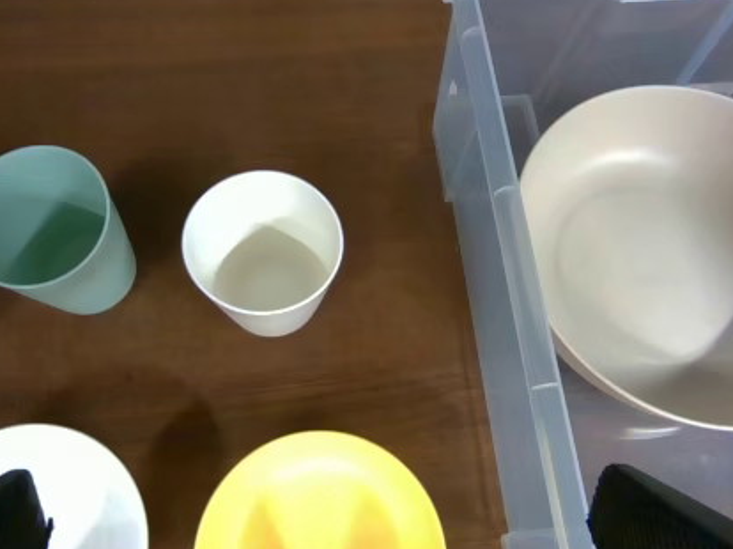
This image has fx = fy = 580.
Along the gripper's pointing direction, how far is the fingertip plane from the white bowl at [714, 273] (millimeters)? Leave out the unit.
264

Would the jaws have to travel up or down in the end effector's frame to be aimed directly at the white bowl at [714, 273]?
down

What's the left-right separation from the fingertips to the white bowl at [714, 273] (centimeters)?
24.9 right

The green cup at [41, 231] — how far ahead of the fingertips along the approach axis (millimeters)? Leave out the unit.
251

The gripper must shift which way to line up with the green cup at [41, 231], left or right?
left

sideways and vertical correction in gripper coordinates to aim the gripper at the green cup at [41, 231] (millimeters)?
168 left and 43 down

